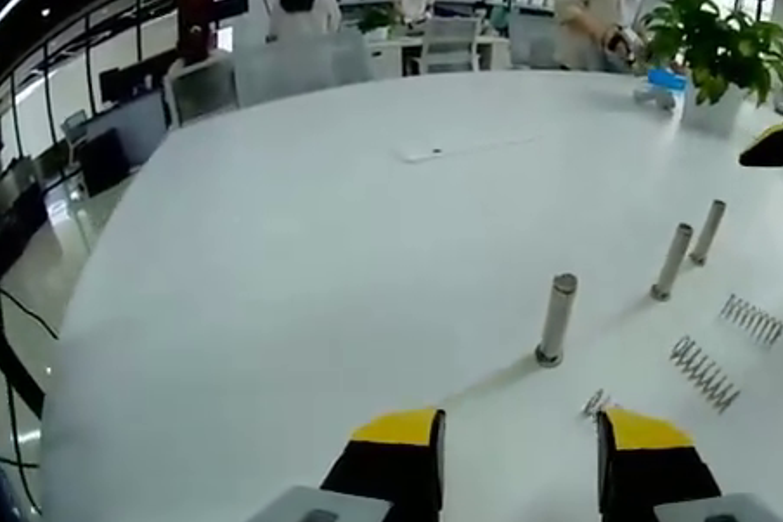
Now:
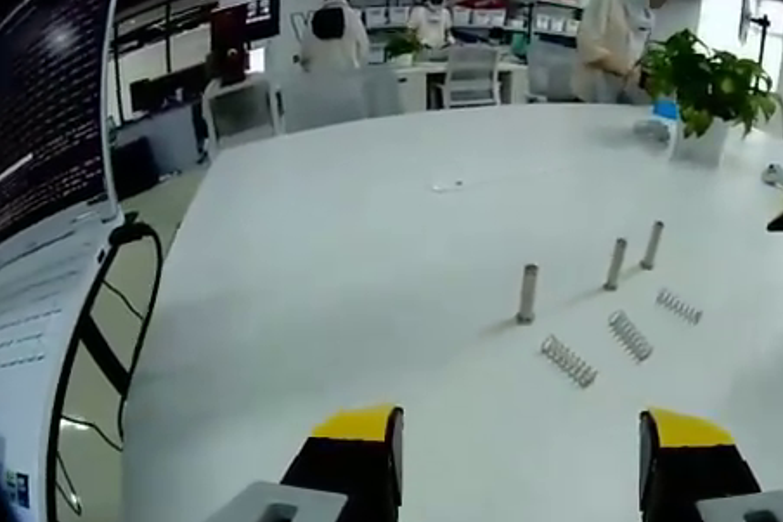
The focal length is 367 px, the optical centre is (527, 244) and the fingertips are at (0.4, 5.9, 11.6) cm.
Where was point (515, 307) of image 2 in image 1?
[534, 337]
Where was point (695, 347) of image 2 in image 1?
out of view
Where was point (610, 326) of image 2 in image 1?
[674, 359]
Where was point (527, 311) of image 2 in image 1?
[553, 346]
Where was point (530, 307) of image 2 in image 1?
[559, 341]
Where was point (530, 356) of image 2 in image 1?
[570, 419]
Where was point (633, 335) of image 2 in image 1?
[707, 370]
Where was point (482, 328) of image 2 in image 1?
[490, 373]
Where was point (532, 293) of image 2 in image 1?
[564, 322]
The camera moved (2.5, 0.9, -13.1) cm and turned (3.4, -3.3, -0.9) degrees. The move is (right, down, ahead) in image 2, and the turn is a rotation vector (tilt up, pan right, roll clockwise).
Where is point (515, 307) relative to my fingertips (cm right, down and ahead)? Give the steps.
In image 1: (534, 337)
Lens distortion: small
With the camera's turn undone = (534, 337) rotated by (-3.4, 3.3, 0.9) degrees = (554, 361)
Parallax in y = 361 − 307 = 54 px
Pixels from centre = 361 − 244 = 117 px
Depth = (focal length × move down − pixels from centre × move ahead) ÷ parallax = (367 × 0.9 − 117 × (-13.1)) ÷ 54 = (330.3 − (-1532.7)) ÷ 54 = 1863 ÷ 54 = 34.5 cm
Right of the camera = (x − centre x) × depth ÷ focal length = (515 − 527) × 34.5 ÷ 367 = -1.1 cm
Down from the camera = (y − centre y) × depth ÷ focal length = (307 − 244) × 34.5 ÷ 367 = 5.9 cm
Offset = (right, down, depth) − fingertips = (-1.1, 5.9, 34.5) − (0.4, 5.9, 11.6) = (-1.5, 0.0, 22.9) cm
Is that point where the fingertips would close? no
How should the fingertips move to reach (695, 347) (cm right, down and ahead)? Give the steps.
In image 1: out of view, so can't triangulate
Estimated depth ≈ 30.8 cm
Right of the camera ≈ 15.7 cm
Down from the camera ≈ 9.6 cm
Offset = (right, down, depth) − fingertips = (15.7, 9.6, 30.8) − (0.4, 5.9, 11.6) = (15.3, 3.7, 19.2) cm
Is that point where the fingertips would close? no
